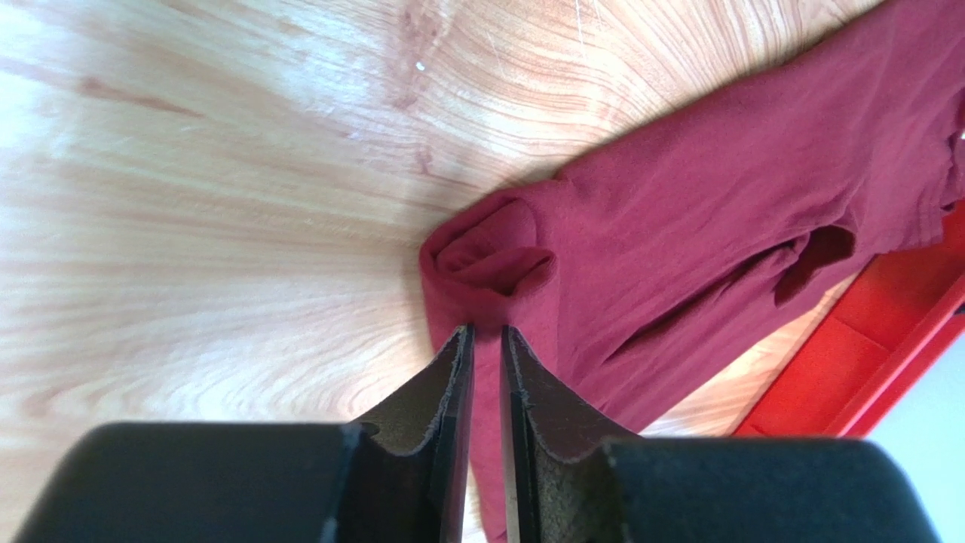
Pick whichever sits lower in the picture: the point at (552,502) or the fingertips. the point at (552,502)
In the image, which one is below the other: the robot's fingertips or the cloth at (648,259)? the robot's fingertips
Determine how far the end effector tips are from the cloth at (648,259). around 11.6 centimeters
